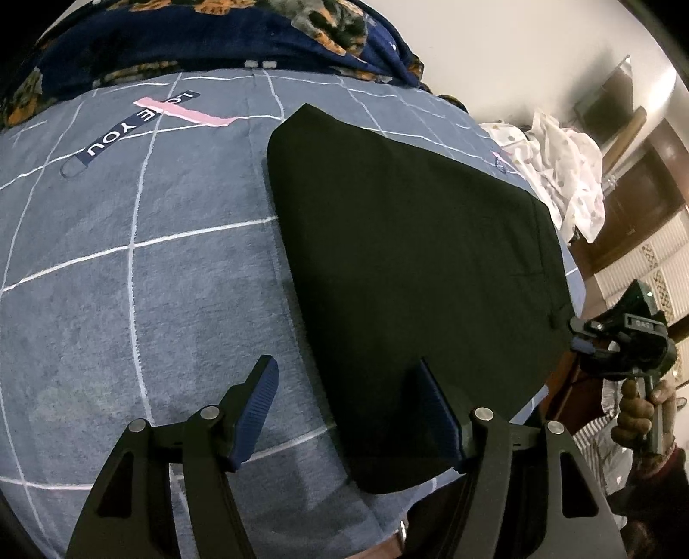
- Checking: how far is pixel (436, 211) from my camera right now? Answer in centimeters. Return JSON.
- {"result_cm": 18.5}
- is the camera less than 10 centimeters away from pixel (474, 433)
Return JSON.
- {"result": true}
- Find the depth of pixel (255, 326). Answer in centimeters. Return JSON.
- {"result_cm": 12.6}
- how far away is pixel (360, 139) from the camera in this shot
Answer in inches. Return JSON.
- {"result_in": 7.4}
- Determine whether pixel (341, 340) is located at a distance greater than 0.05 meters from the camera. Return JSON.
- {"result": true}
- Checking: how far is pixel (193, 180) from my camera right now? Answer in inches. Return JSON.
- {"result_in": 5.7}
